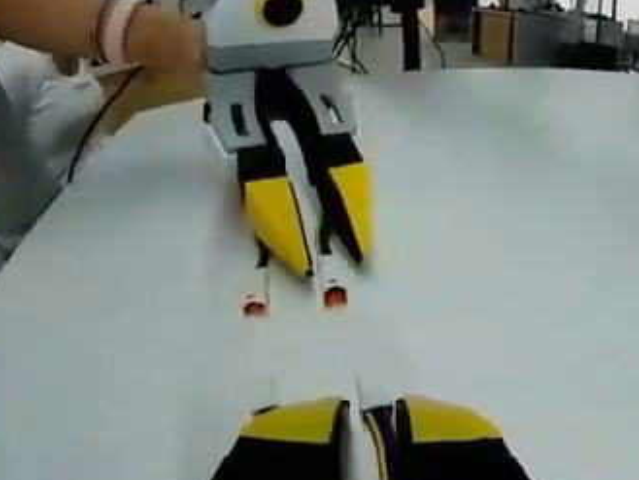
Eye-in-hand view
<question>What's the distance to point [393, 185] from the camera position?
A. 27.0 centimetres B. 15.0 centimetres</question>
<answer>A.</answer>
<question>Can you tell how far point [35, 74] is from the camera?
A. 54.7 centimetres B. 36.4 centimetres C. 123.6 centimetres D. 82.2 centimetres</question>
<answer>A.</answer>
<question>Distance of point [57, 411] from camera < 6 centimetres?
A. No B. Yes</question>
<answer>A.</answer>
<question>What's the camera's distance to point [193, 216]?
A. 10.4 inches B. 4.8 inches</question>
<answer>A.</answer>
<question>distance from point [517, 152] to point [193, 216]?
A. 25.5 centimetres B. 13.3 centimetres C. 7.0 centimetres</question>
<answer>A.</answer>
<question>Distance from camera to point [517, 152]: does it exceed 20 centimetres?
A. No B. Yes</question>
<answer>B.</answer>
